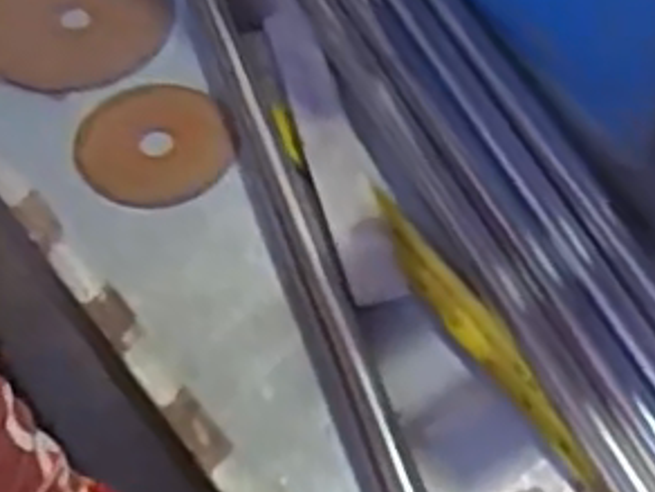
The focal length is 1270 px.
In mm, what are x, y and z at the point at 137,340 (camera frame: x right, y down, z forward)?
(-79, 40, 557)

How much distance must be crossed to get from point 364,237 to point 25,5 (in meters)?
0.23

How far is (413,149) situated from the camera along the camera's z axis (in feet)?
1.96

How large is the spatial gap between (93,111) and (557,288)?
236mm

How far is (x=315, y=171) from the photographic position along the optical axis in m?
0.59

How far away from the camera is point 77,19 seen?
25.80 inches

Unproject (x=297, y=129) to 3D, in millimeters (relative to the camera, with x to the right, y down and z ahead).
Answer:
(-14, -56, 610)

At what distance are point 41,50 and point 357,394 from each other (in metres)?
0.25

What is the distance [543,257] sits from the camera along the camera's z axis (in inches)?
21.85

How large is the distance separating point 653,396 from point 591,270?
0.07m

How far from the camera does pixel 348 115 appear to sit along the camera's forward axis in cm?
61.3

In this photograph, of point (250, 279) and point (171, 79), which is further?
point (171, 79)

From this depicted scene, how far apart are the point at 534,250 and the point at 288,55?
0.17 meters

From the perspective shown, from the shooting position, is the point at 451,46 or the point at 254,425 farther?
the point at 451,46

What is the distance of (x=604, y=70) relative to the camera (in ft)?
1.86

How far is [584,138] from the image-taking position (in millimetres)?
590

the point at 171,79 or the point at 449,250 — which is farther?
the point at 171,79

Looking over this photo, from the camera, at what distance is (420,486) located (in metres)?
0.50

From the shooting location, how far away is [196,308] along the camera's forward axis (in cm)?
56.5

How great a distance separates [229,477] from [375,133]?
179 mm

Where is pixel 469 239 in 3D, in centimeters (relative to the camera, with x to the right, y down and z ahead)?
(6.4, -0.3, 56.7)
